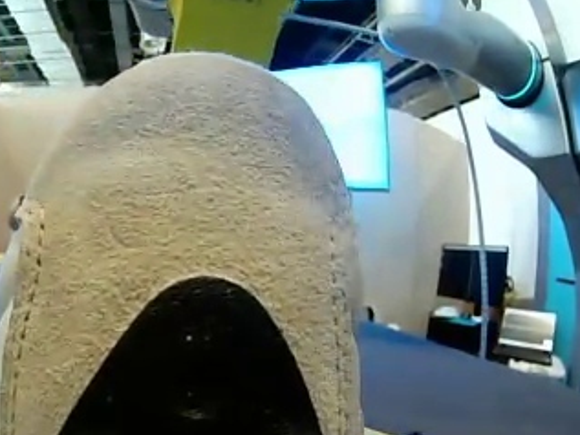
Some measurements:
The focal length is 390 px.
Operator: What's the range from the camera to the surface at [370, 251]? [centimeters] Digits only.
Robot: 233.7
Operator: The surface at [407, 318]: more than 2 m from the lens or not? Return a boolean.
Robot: True
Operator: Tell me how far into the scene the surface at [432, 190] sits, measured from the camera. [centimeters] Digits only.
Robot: 267.4
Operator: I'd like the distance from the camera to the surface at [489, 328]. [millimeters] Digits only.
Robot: 2112
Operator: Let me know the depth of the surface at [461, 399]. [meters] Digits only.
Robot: 0.252
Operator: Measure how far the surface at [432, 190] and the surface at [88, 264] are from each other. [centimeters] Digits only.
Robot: 284.0
